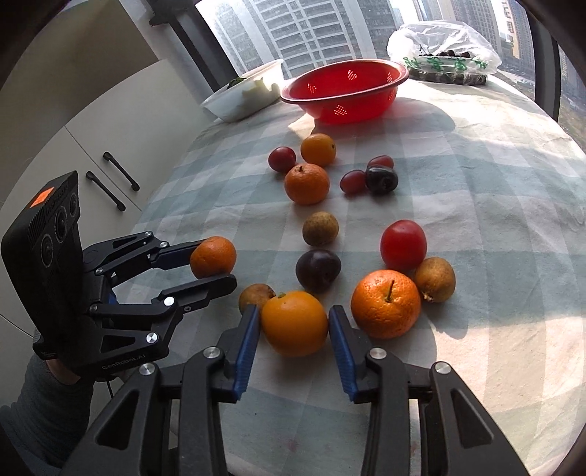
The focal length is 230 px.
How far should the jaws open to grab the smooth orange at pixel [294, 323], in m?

Just about 0.035 m.

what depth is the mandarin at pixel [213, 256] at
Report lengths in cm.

That's 15.0 cm.

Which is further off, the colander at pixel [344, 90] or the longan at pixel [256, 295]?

Looks like the colander.

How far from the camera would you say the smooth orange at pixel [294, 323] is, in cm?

It's roughly 10.9 cm from the lens.

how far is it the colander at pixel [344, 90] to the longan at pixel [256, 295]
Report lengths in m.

They're about 0.383 m apart.

